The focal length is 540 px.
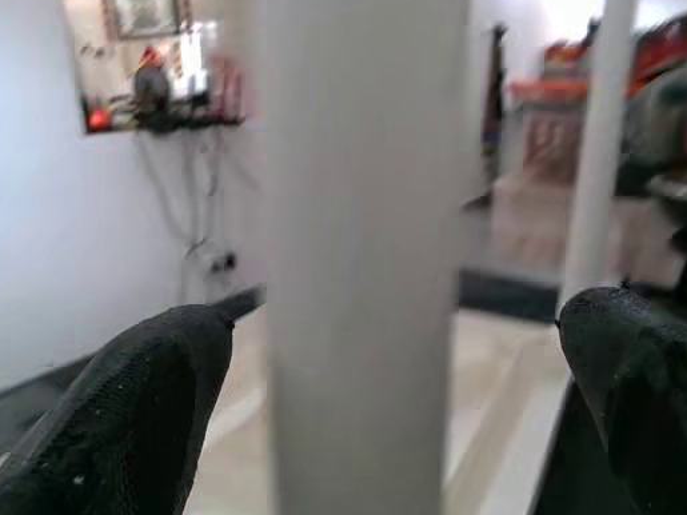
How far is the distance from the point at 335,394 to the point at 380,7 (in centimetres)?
5.9

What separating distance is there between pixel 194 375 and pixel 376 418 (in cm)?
3.0

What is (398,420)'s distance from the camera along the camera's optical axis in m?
0.089

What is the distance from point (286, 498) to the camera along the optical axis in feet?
0.310

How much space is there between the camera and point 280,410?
9.2 centimetres

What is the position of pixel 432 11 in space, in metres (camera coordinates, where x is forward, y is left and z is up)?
(0.078, -0.013, 0.036)

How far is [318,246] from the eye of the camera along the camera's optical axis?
88 mm

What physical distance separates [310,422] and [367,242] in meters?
0.031

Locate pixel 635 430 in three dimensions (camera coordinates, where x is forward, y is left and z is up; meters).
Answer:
(0.075, -0.041, -0.024)

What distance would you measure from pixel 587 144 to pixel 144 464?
1.533ft

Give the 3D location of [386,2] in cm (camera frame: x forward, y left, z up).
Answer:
(7.6, -0.6, 3.6)

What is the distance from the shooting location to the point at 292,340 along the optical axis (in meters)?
0.096

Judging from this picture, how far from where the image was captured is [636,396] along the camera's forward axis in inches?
2.93

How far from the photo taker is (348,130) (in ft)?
0.268

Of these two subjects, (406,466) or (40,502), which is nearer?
(40,502)

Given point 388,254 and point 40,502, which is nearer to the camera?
point 40,502

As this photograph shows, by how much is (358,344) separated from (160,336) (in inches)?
1.29

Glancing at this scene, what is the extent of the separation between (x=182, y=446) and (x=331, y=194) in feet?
0.142

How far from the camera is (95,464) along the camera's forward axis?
2.44 inches

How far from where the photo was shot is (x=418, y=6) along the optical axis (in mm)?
77
